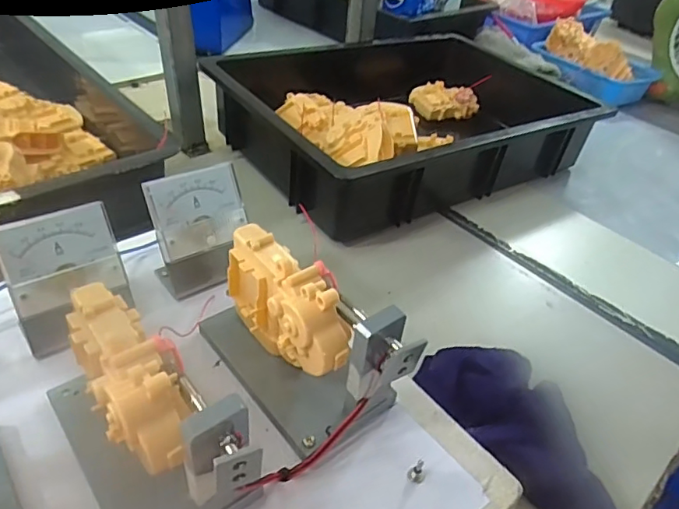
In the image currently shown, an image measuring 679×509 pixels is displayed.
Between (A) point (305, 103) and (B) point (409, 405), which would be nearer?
(B) point (409, 405)

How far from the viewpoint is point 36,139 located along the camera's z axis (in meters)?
0.541

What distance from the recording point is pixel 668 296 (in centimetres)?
58.3

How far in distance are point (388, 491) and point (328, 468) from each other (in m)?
0.035

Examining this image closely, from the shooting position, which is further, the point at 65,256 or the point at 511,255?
the point at 511,255

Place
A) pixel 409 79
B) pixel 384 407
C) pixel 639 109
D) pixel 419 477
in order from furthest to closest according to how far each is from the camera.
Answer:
1. pixel 639 109
2. pixel 409 79
3. pixel 384 407
4. pixel 419 477

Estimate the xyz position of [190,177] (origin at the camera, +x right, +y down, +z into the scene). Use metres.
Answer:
(-0.103, -0.053, 0.374)

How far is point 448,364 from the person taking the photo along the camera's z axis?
424mm

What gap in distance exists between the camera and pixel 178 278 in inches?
14.99

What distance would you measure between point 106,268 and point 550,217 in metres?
0.507

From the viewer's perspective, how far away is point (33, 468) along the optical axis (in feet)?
0.935

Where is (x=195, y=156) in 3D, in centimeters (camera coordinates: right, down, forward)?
(-18.5, -12.5, 69.2)

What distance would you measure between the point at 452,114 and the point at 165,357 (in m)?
0.663

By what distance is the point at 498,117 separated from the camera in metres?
0.859

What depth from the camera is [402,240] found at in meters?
0.566

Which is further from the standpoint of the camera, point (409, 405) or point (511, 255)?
point (511, 255)

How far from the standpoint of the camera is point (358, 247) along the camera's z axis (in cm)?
55.5

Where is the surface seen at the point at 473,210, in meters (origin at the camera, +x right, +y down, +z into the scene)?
(0.156, -0.051, 0.631)

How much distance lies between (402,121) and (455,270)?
0.201 metres

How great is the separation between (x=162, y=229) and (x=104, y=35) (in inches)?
29.32

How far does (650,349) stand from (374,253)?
0.267 meters

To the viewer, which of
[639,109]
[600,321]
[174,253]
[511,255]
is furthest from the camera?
[639,109]

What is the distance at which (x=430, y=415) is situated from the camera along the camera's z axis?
0.331 m
